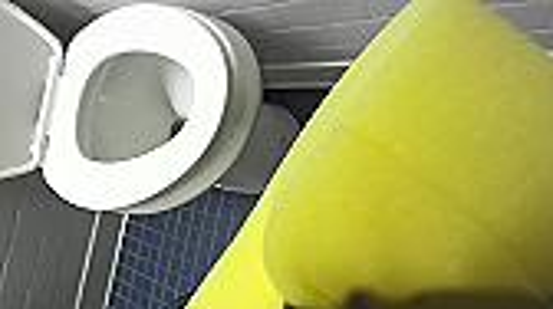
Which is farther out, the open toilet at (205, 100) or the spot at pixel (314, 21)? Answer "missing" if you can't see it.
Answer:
The spot at pixel (314, 21)
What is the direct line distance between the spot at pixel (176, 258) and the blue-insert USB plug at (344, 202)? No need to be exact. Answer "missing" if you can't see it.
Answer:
missing
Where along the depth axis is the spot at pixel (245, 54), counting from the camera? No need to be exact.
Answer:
41 cm
